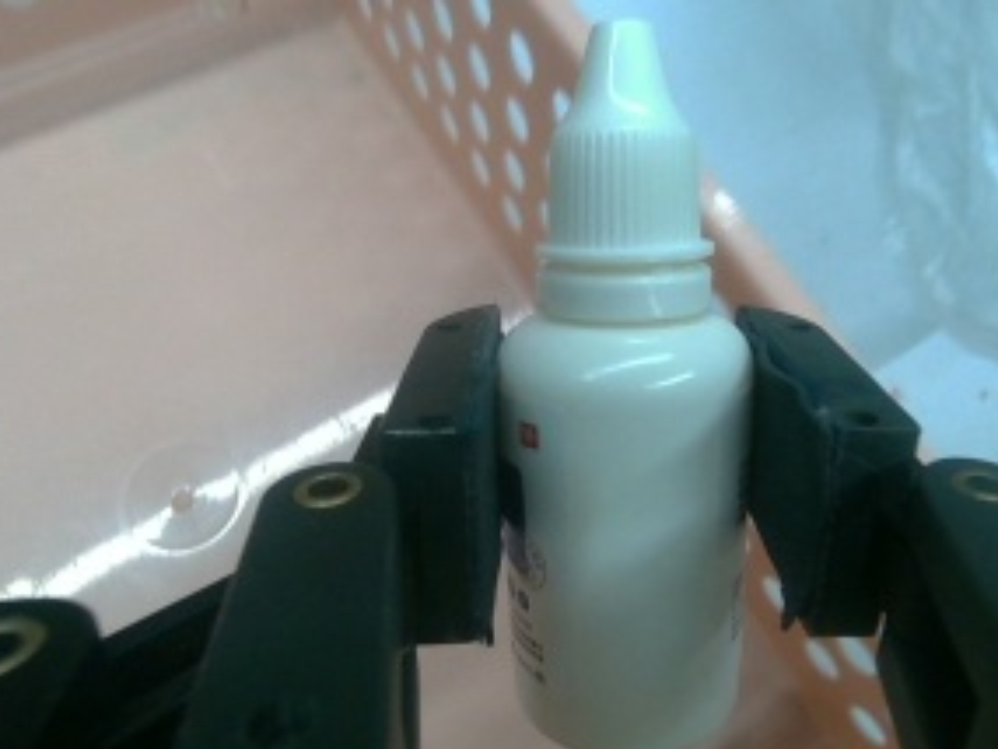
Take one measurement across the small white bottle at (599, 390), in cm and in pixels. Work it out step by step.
Real size ≈ 2.6 cm
Edges: (502, 390), (747, 390)
Size in the image = 747 - 502 = 245 px
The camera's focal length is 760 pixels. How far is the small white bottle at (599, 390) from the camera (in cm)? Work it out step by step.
Depth = focal length × real size / size in the image = 760 × 2.6 / 245 = 8.1 cm
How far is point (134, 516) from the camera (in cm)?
17.1
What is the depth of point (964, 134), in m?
0.222
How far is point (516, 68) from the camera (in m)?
0.141
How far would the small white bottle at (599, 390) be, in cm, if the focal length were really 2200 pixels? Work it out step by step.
Depth = focal length × real size / size in the image = 2200 × 2.6 / 245 = 23.3 cm
